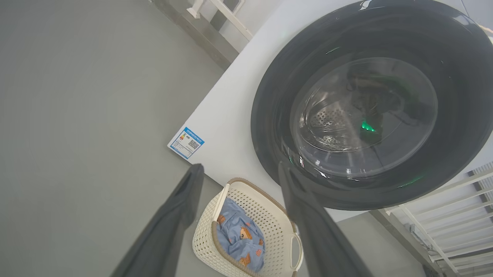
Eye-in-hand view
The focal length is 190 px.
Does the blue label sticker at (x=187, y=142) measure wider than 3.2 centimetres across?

Yes

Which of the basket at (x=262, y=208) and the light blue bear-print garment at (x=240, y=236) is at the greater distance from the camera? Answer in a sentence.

Of the basket at (x=262, y=208) and the light blue bear-print garment at (x=240, y=236), the one with the larger depth is the basket.

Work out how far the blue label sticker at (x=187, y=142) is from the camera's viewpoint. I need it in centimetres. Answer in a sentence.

In this image, the depth of the blue label sticker at (x=187, y=142) is roughly 52.3 centimetres.

